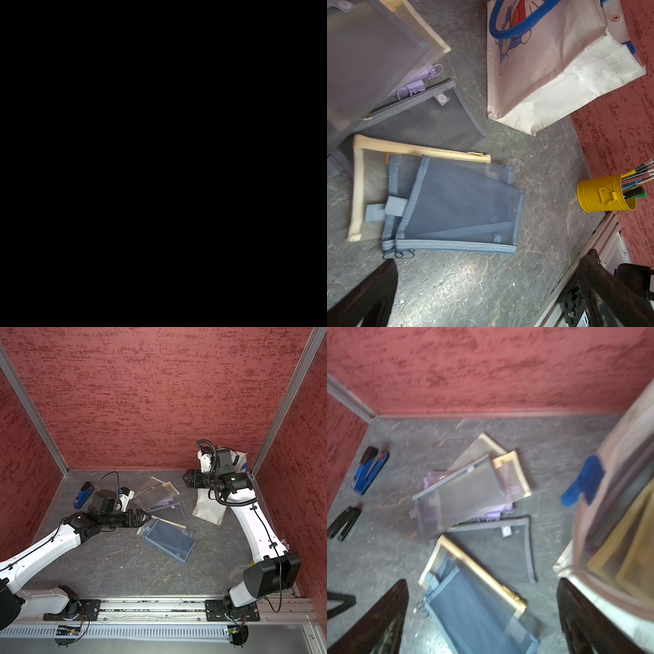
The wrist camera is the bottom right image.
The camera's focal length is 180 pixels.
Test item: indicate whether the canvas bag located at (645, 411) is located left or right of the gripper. right
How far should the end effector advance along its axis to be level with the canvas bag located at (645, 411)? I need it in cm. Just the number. 13.7
